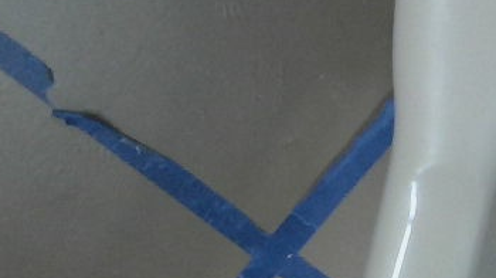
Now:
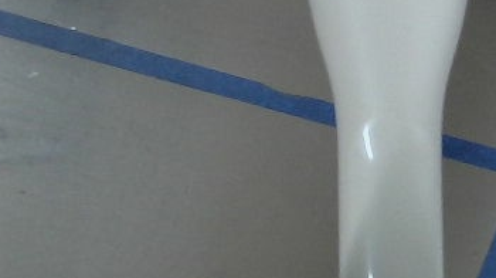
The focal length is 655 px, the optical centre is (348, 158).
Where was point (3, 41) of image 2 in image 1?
out of view
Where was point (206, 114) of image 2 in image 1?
out of view
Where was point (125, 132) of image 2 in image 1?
out of view
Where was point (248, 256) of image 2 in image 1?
out of view
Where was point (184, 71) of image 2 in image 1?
out of view
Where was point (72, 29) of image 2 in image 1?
out of view
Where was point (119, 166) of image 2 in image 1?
out of view
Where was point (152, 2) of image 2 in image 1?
out of view
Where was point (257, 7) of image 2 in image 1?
out of view
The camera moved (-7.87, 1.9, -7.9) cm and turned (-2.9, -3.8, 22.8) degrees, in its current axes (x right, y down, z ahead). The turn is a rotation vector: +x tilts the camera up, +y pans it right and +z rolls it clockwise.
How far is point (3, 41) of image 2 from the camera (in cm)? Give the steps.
In image 1: out of view, so can't triangulate
Estimated depth: about 26.4 cm
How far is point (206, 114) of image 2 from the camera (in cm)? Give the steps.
In image 1: out of view, so can't triangulate
Estimated depth: about 27.6 cm
